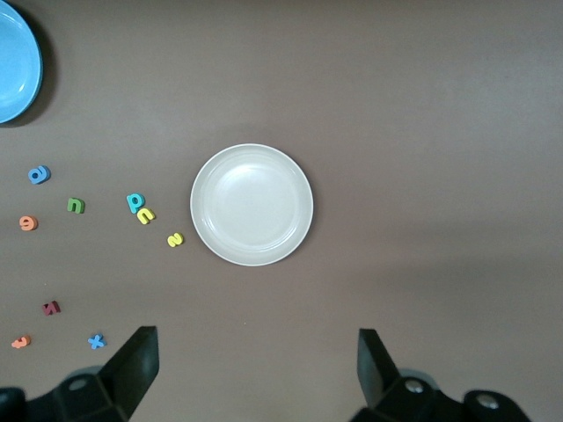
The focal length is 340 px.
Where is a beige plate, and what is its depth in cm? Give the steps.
Location: (251, 204)
Edges: (190, 204), (313, 204)
Apparent size = 313 - 190 = 123 px
Real size ≈ 20.0 cm
Depth = focal length * real size / apparent size = 340 * 20.0 / 123 = 55.3 cm
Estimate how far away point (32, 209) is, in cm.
59.5
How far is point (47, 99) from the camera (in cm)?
56.6
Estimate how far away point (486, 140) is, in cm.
53.6
